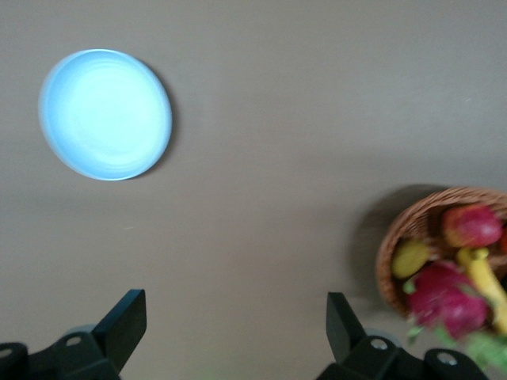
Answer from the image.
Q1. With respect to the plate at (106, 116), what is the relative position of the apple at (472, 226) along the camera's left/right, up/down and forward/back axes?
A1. 557 mm to the right; 171 mm down; 41 mm back

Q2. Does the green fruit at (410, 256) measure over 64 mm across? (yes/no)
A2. no

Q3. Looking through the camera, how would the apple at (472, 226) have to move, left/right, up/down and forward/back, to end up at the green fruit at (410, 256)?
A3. 79 mm to the left; 50 mm down; 24 mm forward

